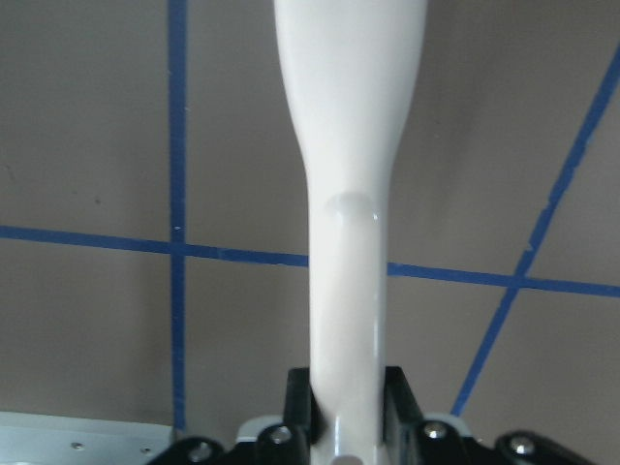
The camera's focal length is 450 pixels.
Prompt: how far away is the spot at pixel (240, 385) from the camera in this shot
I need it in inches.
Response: about 14.5 in

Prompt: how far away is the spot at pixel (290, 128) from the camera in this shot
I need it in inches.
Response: about 10.3 in

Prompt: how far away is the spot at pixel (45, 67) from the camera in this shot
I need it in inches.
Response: about 9.6 in

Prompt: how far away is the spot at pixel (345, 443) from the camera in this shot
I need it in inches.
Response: about 5.4 in

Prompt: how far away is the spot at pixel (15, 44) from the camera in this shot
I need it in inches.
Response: about 9.3 in

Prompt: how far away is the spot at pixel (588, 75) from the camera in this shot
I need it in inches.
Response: about 9.7 in

